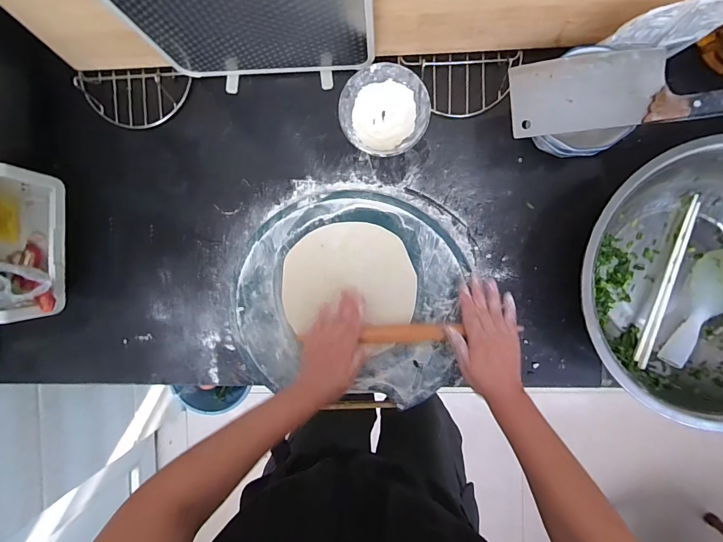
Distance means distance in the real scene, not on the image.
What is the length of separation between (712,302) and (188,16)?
30.49 inches

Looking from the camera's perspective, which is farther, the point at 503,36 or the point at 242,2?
the point at 503,36

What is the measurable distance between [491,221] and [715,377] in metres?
0.36

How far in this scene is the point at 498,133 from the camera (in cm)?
55.2

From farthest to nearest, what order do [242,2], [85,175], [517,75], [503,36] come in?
[85,175] → [503,36] → [517,75] → [242,2]

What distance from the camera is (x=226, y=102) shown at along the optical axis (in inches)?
22.35

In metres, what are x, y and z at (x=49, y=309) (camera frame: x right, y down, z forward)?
(-0.416, 0.052, 0.496)

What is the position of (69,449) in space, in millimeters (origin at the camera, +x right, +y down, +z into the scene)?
(-679, 416, 869)

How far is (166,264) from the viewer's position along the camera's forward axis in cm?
58.0

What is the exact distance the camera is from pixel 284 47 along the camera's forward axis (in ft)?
1.63

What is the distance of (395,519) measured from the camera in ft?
1.24

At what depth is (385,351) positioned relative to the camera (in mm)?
552

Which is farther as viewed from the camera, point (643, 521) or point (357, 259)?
point (643, 521)

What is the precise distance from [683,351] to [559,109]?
1.237 feet

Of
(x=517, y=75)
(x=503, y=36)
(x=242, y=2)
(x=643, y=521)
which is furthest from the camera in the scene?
(x=643, y=521)

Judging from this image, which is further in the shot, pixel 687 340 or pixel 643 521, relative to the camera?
pixel 643 521

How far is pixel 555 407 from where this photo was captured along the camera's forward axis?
62.11 inches

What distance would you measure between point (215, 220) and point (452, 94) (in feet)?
1.32

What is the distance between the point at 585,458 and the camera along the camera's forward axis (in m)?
1.50

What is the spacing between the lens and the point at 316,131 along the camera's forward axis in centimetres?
56.1

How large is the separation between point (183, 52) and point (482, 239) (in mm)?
490

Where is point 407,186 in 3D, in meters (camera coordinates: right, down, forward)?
(0.069, -0.126, 0.556)

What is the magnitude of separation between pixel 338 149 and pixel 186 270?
0.979 ft
